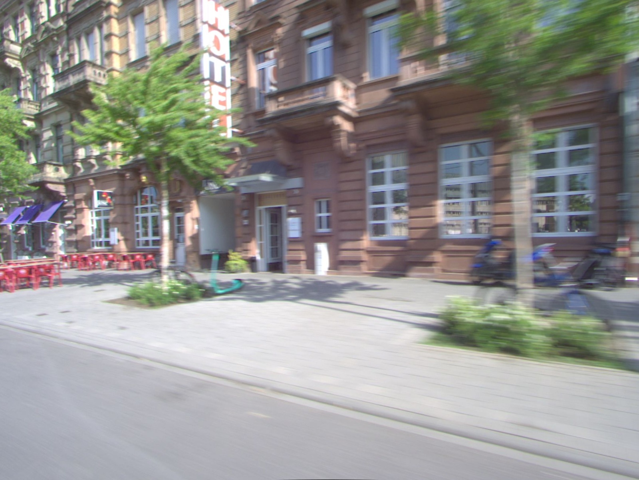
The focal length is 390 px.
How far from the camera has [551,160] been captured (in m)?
10.2

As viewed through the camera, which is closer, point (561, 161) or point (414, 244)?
point (561, 161)

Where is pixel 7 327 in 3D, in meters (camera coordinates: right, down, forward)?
(-6.04, 1.62, 7.67)

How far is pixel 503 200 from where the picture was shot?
33.2 ft

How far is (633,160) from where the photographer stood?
28.4 ft

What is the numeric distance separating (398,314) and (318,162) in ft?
24.4

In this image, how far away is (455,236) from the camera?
1116cm

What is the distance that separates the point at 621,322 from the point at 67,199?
24756 millimetres

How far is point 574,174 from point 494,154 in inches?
75.6

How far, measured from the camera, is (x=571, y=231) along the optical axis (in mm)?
9595

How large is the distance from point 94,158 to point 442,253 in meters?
17.8

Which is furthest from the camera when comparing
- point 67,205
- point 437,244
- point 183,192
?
point 67,205

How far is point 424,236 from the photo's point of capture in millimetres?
11297

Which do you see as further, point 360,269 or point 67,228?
point 67,228

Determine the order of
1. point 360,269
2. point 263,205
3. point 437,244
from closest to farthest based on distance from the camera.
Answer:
point 437,244
point 360,269
point 263,205

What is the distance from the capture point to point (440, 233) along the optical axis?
11.2 metres

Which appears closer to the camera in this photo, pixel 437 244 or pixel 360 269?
pixel 437 244

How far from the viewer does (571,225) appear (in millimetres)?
9657

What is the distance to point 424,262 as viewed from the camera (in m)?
11.2

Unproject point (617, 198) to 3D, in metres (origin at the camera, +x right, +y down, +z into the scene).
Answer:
(6.78, -0.90, 8.81)

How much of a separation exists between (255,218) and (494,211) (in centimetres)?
861

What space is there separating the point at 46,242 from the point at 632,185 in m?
29.5

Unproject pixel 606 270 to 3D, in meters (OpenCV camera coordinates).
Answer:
(6.18, 0.62, 8.33)
